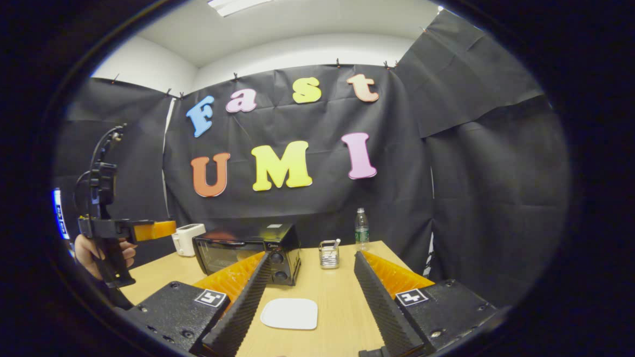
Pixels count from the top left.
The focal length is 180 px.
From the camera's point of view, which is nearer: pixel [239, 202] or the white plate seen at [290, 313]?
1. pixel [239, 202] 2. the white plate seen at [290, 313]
2
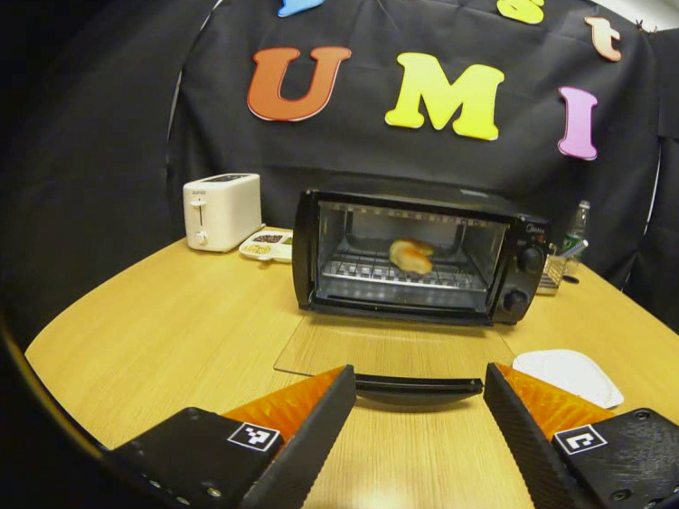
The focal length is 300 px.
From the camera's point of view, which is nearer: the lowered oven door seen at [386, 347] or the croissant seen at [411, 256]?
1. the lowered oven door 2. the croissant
1
